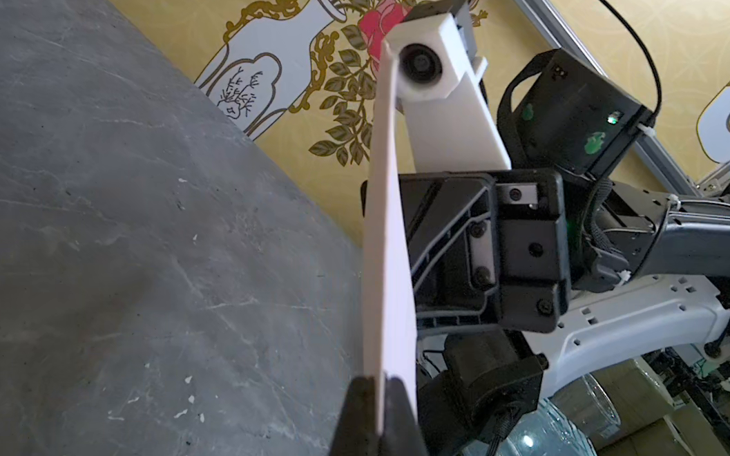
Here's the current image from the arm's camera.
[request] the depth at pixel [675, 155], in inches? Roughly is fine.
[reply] ~28in
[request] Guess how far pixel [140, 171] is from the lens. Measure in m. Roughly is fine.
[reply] ~0.42m
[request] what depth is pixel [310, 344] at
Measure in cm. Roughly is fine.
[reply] ~47cm
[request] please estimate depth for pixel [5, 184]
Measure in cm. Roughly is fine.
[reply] ~31cm
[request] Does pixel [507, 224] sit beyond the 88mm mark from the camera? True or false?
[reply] True
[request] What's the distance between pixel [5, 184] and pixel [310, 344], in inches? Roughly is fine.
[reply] ~11in
